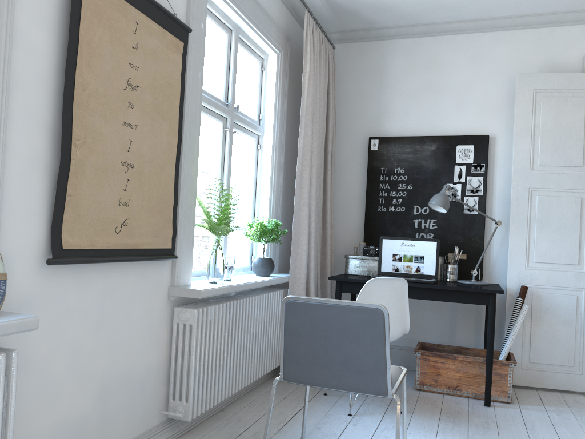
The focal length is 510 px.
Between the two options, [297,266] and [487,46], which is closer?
[297,266]

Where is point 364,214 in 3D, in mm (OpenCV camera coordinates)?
(613, -126, 4330)

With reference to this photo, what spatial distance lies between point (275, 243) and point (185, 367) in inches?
58.0

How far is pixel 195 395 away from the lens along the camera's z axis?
8.17 feet

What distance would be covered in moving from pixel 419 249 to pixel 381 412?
1.28 m

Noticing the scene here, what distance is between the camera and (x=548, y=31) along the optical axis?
391cm

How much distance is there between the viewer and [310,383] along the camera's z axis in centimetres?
203

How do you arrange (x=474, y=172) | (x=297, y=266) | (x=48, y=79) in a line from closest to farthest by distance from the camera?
(x=48, y=79)
(x=297, y=266)
(x=474, y=172)

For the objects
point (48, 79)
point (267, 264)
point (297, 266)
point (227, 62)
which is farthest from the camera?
point (297, 266)

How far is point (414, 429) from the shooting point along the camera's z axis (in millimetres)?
2803

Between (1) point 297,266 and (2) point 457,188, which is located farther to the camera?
(2) point 457,188

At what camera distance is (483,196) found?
3.97 meters

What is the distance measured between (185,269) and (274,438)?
0.97 m

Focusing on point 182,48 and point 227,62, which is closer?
point 182,48

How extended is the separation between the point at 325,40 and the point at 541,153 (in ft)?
6.16

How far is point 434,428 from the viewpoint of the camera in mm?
2836

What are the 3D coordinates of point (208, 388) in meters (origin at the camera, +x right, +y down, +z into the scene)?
(-0.43, 0.83, 2.61)

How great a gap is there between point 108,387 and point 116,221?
2.26 ft

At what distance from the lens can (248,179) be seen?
3.60m

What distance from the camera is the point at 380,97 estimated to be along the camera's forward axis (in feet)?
14.2

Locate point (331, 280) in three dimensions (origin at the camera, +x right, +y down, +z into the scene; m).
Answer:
(0.31, 0.42, 4.08)

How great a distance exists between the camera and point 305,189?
3670 mm

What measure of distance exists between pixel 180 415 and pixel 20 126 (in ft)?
4.88
